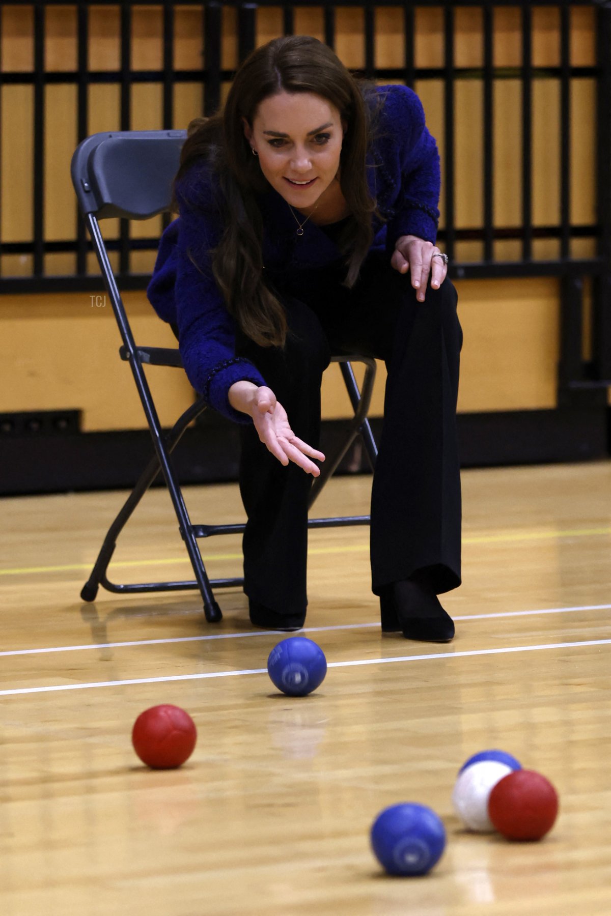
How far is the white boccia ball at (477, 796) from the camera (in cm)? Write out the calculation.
Endpoints: (492, 761), (470, 829)
Physical size ~ 9.3 cm
Size in pixels = sqrt((492 - 470)**2 + (829 - 761)**2) = 71 px
Focal length ~ 5950 px
Depth = focal length * physical size / size in pixels = 5950 * 9.3 / 71 = 779.4 cm
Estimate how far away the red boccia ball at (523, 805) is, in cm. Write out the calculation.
Endpoints: (523, 769), (523, 841)
Physical size ~ 9.3 cm
Size in pixels = 841 - 769 = 72 px
Depth = focal length * physical size / size in pixels = 5950 * 9.3 / 72 = 768.5 cm
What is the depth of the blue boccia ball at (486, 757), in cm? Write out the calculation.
Endpoints: (459, 769), (522, 766)
Physical size ~ 8.2 cm
Size in pixels = sqrt((522 - 459)**2 + (769 - 766)**2) = 63 px
Depth = focal length * physical size / size in pixels = 5950 * 8.2 / 63 = 774.4 cm
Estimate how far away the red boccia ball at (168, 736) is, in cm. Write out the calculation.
Endpoints: (131, 736), (197, 736)
Physical size ~ 8.8 cm
Size in pixels = 197 - 131 = 66 px
Depth = focal length * physical size / size in pixels = 5950 * 8.8 / 66 = 793.3 cm
